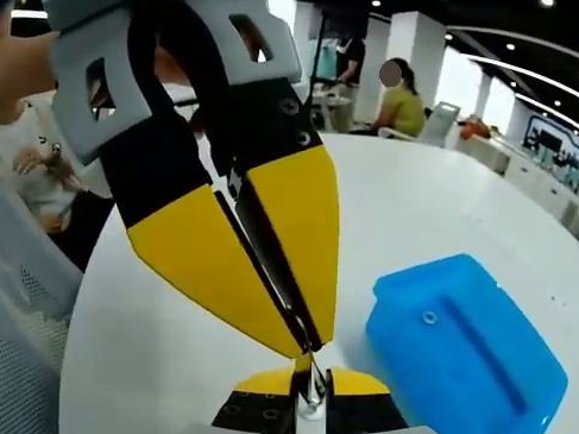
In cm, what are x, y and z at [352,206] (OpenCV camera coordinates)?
(8.9, -1.6, 35.1)

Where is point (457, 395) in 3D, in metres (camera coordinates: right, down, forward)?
(0.128, 0.134, 0.124)

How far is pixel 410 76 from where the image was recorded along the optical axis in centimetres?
149.5

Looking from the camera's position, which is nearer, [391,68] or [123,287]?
[123,287]

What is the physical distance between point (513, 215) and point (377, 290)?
1.778 feet

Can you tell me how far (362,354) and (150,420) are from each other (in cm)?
16.2

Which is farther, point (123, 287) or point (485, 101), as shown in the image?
point (485, 101)

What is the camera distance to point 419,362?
6.01 inches

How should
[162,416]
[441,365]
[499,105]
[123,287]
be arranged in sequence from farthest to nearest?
[499,105]
[123,287]
[441,365]
[162,416]

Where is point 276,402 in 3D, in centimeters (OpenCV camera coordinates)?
(-0.6, 6.0, 6.6)

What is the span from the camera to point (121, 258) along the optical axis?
0.23m

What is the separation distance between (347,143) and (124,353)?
25.61 inches

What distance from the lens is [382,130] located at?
1642 mm

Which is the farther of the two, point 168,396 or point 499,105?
point 499,105

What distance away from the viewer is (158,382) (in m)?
0.13

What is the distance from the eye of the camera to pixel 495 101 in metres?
3.52

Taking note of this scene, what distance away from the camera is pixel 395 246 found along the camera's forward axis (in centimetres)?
28.0

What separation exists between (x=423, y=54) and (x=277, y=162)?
4.13 meters

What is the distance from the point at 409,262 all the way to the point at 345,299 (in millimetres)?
102

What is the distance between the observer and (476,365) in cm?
14.4

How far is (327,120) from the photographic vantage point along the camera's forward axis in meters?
2.12

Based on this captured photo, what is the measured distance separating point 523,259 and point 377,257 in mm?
296

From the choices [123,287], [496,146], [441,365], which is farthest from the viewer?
[496,146]
